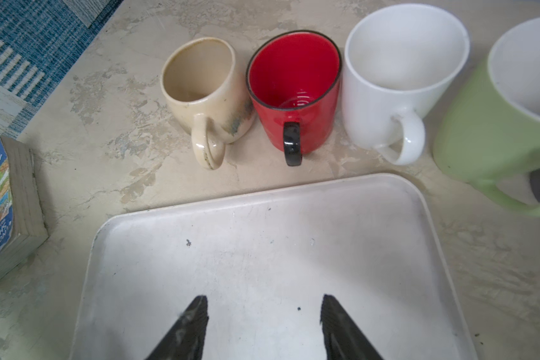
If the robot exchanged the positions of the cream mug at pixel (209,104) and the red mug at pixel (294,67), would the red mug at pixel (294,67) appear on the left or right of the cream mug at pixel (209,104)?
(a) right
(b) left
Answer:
b
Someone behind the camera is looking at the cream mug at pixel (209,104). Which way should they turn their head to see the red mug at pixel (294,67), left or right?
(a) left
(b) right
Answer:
b
